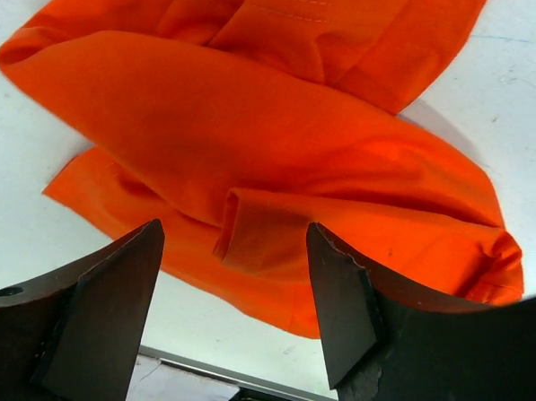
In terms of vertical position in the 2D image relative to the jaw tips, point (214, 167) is further up.
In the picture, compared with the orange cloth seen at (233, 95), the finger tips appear lower.
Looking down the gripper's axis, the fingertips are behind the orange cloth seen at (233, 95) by 52 mm.
